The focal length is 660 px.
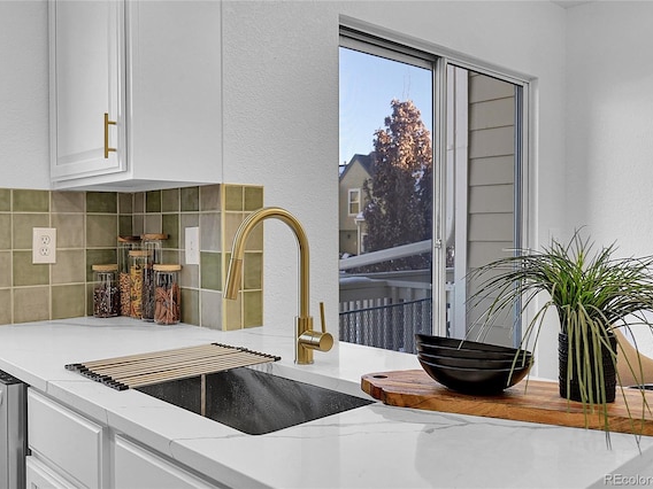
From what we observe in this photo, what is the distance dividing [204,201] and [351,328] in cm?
92

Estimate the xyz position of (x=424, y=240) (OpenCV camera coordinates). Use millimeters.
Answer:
(464, -19, 3157)

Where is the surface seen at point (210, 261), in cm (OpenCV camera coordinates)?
(-39, 6, 221)

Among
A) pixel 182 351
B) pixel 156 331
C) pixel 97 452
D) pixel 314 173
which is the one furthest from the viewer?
pixel 314 173

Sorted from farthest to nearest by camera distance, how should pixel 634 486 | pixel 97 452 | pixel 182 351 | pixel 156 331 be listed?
1. pixel 156 331
2. pixel 182 351
3. pixel 97 452
4. pixel 634 486

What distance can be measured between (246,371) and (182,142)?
771 mm

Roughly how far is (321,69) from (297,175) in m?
0.42

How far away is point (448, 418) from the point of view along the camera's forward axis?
1.19 m

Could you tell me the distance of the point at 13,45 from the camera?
2.20 m

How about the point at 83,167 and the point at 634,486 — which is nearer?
the point at 634,486

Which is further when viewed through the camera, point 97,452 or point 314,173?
point 314,173

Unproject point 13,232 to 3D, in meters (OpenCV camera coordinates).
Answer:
(-1.05, -0.04, 2.21)

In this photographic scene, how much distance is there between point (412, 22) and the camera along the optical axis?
288cm

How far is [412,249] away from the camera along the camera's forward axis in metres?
3.09

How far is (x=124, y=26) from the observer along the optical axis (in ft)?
6.17

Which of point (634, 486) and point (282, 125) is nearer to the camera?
point (634, 486)

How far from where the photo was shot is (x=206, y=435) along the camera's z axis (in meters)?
1.09

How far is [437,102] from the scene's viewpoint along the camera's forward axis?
3162 millimetres

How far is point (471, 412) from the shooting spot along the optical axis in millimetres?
1207

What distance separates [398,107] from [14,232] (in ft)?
5.53

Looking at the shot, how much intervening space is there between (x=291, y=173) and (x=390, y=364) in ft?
3.37

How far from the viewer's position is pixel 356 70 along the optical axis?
9.25ft

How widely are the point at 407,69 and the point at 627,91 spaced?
1.39 m
